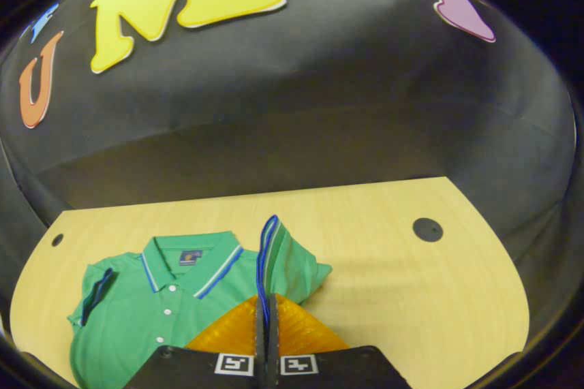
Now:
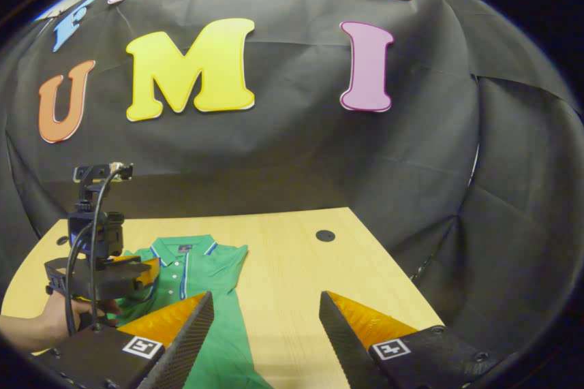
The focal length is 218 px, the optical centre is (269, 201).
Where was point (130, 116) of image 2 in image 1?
[95, 68]
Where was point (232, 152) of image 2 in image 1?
[256, 83]
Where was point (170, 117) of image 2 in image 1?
[145, 51]
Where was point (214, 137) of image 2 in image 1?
[220, 60]
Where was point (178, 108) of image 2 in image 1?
[154, 35]
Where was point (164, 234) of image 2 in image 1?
[163, 230]
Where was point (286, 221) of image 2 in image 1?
[362, 203]
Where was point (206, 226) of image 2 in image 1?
[228, 213]
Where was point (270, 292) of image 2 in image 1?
hidden
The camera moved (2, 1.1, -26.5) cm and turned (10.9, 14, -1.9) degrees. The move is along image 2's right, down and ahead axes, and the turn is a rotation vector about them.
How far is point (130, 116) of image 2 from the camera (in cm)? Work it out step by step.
In image 1: (95, 68)
Lens distortion: too large to triangulate
Depth by eye ~ 44.0 cm
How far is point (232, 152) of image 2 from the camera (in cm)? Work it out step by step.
In image 1: (256, 83)
Lens distortion: too large to triangulate
Depth by eye ~ 52.6 cm
